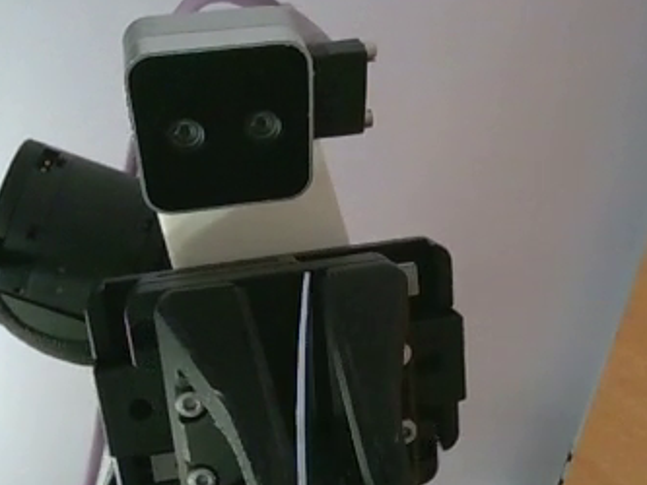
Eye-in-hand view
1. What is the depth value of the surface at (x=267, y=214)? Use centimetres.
22.5 cm
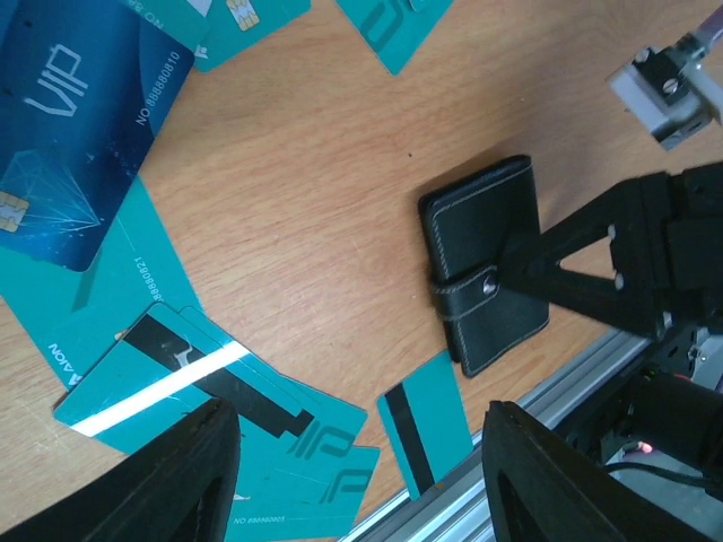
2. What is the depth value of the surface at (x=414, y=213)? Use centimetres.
22.1 cm
